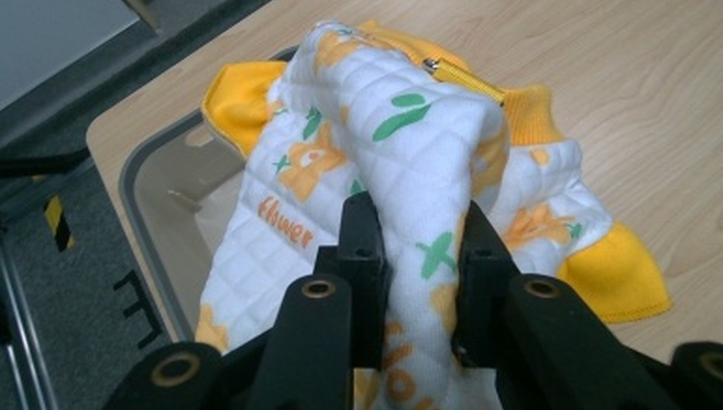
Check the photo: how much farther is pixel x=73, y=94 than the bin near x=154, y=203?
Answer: 0.944 m
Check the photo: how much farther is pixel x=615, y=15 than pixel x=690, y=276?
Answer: 0.086 m
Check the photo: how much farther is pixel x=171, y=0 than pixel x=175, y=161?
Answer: 0.996 m
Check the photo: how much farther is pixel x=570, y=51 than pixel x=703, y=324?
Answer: 0.094 m
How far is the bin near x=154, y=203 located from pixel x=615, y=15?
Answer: 0.450 m
